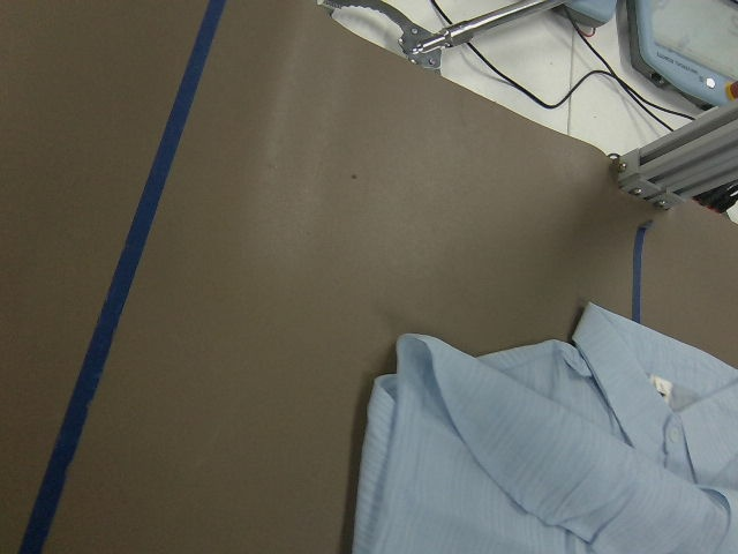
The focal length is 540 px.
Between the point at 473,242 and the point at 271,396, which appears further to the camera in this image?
the point at 473,242

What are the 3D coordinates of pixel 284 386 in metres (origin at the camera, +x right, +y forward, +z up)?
(-0.051, 0.320, -0.063)

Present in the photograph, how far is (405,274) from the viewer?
0.376 metres

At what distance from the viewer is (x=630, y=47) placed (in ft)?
2.420

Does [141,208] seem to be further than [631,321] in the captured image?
No

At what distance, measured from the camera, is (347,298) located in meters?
0.352

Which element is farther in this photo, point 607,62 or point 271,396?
point 607,62

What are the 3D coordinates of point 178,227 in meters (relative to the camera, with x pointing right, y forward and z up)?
(-0.113, 0.317, 0.031)

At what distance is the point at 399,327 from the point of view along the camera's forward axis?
1.190 feet

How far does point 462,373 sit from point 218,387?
167 millimetres

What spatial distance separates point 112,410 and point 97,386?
1.5 cm

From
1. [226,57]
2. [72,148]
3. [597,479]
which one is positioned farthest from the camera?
[597,479]

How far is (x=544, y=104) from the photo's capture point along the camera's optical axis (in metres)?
0.639

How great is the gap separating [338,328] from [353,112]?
0.523 ft

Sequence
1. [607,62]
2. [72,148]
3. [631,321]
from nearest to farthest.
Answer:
[72,148] → [631,321] → [607,62]

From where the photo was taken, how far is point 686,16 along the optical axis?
0.765m

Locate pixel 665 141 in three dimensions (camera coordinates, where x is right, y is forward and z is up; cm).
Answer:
(25.1, 45.3, 11.8)

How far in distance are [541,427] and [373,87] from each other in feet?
0.922

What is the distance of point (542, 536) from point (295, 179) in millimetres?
296

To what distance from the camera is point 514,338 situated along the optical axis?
0.401 m

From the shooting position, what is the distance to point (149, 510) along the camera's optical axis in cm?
27.6

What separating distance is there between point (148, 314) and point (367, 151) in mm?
187

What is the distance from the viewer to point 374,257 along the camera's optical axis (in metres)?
0.368
